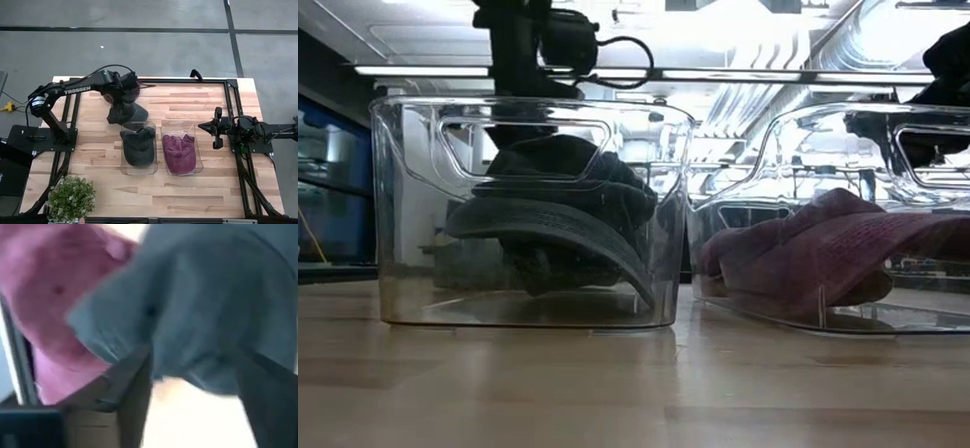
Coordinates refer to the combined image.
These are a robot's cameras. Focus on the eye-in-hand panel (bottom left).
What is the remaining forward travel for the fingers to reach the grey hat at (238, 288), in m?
0.062 m.
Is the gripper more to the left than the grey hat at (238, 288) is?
Yep.
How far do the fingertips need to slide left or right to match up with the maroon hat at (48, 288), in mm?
123 mm to the left.
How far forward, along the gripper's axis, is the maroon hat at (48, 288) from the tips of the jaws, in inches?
4.7 in.
